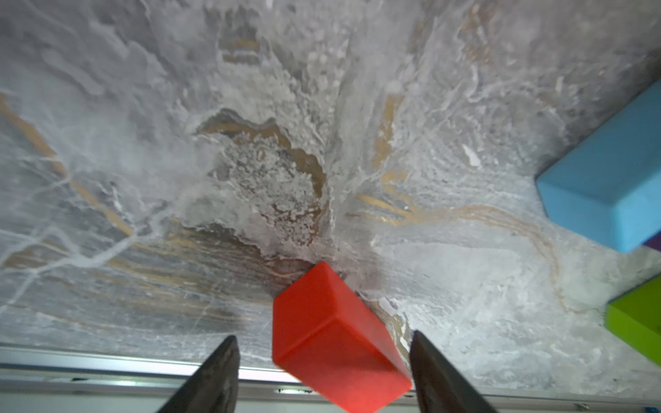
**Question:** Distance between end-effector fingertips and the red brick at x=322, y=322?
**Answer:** My estimate: 2.7 centimeters.

